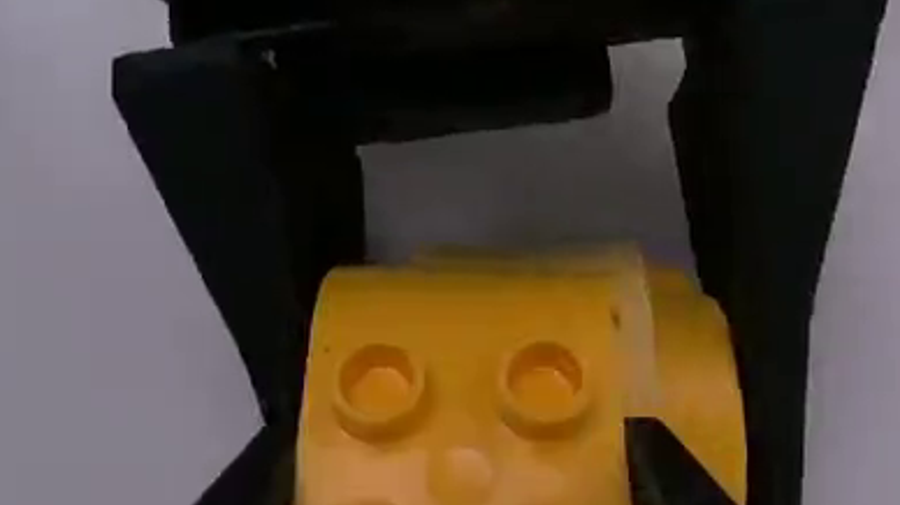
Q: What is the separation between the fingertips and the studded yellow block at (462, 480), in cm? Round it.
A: 1 cm.
